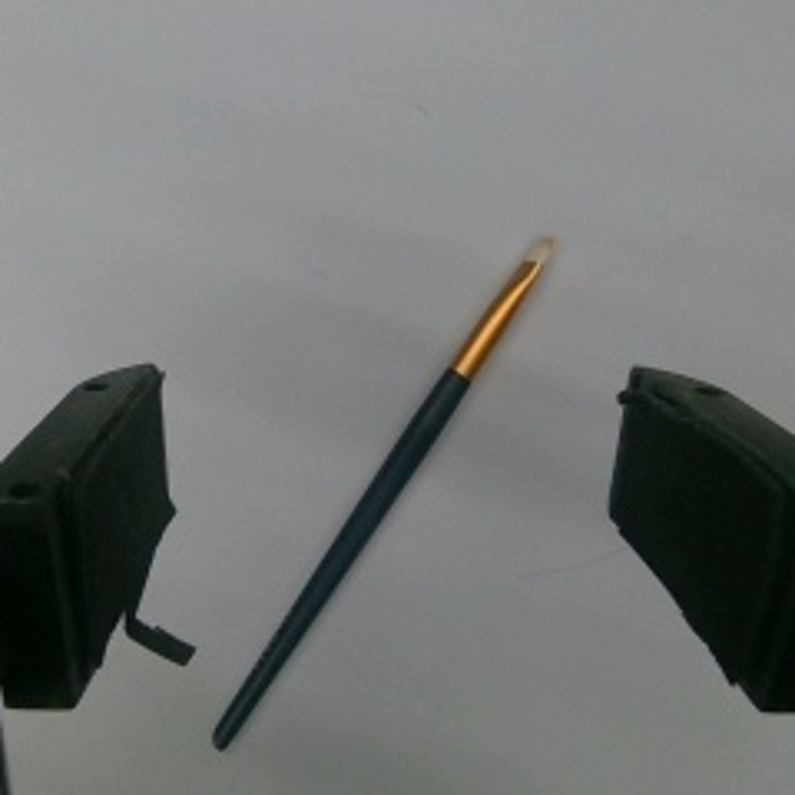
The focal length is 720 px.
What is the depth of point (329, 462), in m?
0.187
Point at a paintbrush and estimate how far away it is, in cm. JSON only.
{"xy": [385, 488], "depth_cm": 18.2}
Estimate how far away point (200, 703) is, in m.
0.181
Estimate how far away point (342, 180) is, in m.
0.198
